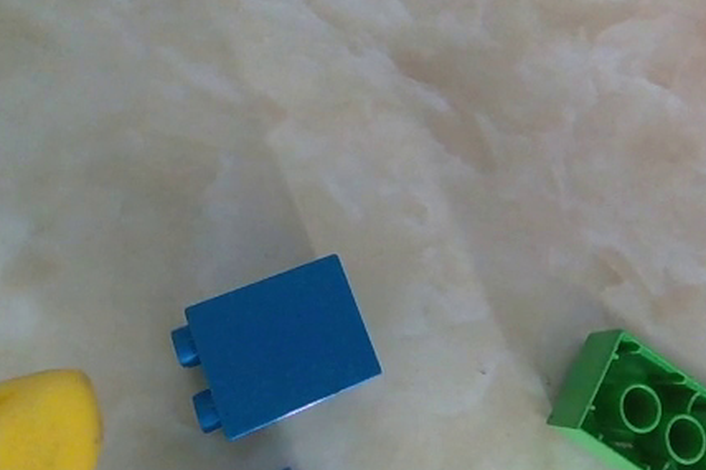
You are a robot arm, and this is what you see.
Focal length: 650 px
Query: Which is at a greater distance from the camera, the green lego at pixel (627, 404) or the blue brick at pixel (282, 342)?
Result: the green lego
Query: For a two-finger grasp, how wide is the blue brick at pixel (282, 342)? Round it. Write numbers in words.
Result: four centimetres
